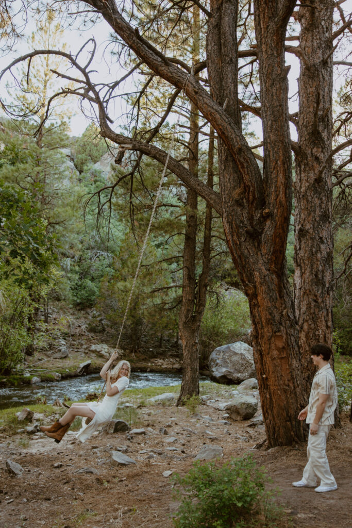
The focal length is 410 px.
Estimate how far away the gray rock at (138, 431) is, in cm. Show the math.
Edges: (129, 432), (145, 431)
Real size ≈ 27.0 cm
Apparent size = sqrt((145 - 129)^2 + (432 - 431)^2) = 16 px
Depth = focal length * real size / apparent size = 410 * 27.0 / 16 = 691.9 cm
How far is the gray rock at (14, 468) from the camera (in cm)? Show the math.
Edges: (5, 463), (23, 471)
Real size ≈ 24.7 cm
Apparent size = sqrt((23 - 5)^2 + (471 - 463)^2) = 20 px
Depth = focal length * real size / apparent size = 410 * 24.7 / 20 = 506.4 cm
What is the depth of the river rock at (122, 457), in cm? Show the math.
Edges: (110, 461), (135, 461)
Real size ≈ 32.4 cm
Apparent size = 135 - 110 = 25 px
Depth = focal length * real size / apparent size = 410 * 32.4 / 25 = 531.4 cm
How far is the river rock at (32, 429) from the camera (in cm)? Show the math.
Edges: (25, 431), (39, 426)
Real size ≈ 26.7 cm
Apparent size = sqrt((39 - 25)^2 + (431 - 426)^2) = 15 px
Depth = focal length * real size / apparent size = 410 * 26.7 / 15 = 729.8 cm
